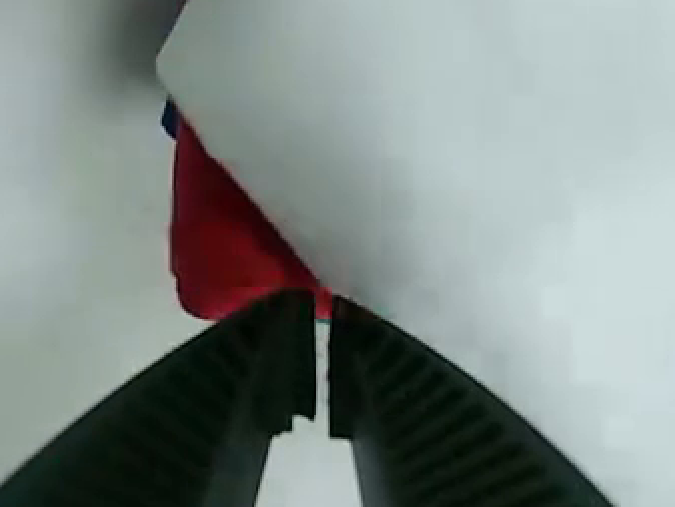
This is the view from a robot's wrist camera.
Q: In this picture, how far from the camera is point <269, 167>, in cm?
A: 11.6 centimetres
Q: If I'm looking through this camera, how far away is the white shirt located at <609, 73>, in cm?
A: 10.4 centimetres
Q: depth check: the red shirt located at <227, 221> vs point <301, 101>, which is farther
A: the red shirt located at <227, 221>
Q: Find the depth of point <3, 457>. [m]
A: 0.207 metres
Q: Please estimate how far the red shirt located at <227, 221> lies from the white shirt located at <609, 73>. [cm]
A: 5.7 centimetres
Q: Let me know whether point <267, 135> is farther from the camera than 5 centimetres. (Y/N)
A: Y
